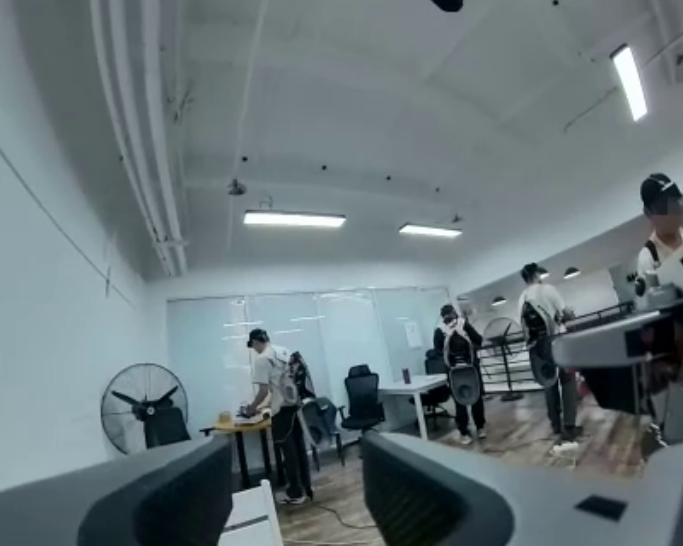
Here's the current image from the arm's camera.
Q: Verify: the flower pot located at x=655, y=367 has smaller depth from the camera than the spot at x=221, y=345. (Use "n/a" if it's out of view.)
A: n/a
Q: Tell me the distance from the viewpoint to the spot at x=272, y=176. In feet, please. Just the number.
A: 11.0
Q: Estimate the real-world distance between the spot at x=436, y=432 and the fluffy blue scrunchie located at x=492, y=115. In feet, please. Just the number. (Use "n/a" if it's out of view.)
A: n/a
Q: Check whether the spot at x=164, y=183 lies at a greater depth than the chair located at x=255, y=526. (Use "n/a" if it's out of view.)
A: Yes
